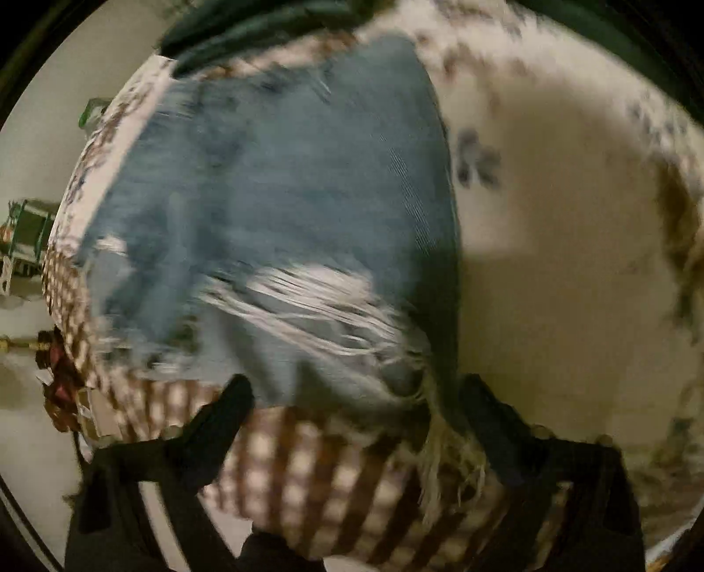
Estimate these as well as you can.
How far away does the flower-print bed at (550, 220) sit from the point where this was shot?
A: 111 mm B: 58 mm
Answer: A
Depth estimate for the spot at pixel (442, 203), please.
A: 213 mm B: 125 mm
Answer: B
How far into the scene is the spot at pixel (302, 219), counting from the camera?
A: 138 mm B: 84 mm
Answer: A
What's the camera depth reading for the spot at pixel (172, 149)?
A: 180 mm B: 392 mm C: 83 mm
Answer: A
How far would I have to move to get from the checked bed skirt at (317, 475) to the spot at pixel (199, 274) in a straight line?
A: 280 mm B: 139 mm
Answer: B
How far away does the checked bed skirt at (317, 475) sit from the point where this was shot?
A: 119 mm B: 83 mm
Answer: A
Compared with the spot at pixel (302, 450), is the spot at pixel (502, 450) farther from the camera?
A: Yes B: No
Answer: B
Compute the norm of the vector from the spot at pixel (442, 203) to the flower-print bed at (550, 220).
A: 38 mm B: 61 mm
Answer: B
